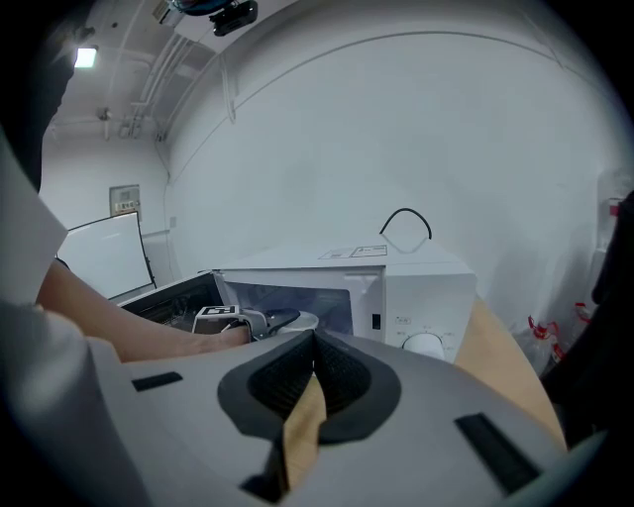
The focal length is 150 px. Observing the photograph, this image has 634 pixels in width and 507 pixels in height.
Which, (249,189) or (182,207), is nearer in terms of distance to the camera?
(249,189)

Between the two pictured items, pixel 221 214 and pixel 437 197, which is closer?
pixel 437 197

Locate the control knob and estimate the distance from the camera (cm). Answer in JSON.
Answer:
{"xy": [426, 344], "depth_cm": 10.1}

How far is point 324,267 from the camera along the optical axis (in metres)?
0.170

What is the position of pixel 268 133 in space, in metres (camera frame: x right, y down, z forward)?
(-0.283, -0.720, 0.728)

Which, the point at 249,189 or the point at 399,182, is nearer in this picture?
the point at 399,182

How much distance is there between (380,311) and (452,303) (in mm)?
73

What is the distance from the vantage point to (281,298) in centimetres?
47.3

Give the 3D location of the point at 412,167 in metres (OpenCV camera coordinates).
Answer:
(0.398, -0.356, 0.506)

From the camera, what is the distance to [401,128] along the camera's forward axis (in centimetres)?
47.4

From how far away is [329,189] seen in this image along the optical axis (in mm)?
676

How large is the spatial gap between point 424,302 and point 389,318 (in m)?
0.033

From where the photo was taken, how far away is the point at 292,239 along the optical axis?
32.49 inches

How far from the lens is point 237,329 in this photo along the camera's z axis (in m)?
0.180

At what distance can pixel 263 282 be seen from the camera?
0.754 ft

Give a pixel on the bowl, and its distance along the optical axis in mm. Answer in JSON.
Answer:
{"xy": [298, 320], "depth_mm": 277}

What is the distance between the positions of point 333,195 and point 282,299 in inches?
20.02

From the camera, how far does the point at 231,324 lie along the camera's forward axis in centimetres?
19.2

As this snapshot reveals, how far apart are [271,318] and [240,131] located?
1.220 meters
